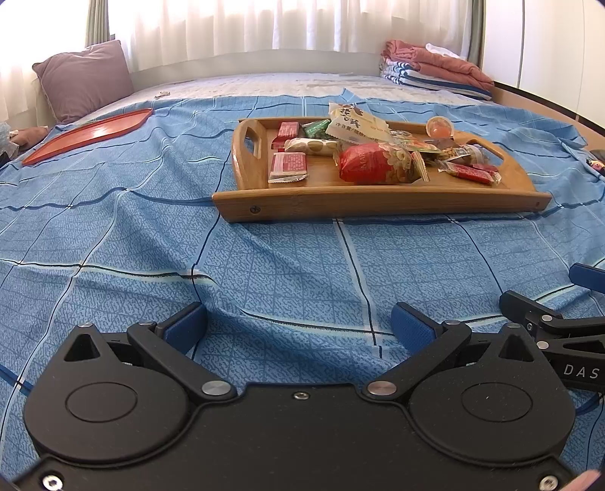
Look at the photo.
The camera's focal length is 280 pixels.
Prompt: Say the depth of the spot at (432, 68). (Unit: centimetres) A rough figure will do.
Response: 106

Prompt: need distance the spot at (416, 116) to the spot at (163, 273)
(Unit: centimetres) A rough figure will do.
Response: 58

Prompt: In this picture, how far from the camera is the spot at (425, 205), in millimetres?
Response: 223

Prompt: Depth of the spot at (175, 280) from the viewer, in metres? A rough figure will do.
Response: 0.16

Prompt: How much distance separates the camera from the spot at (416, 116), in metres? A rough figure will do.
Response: 0.54

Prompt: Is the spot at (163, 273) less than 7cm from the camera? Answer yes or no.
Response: No.

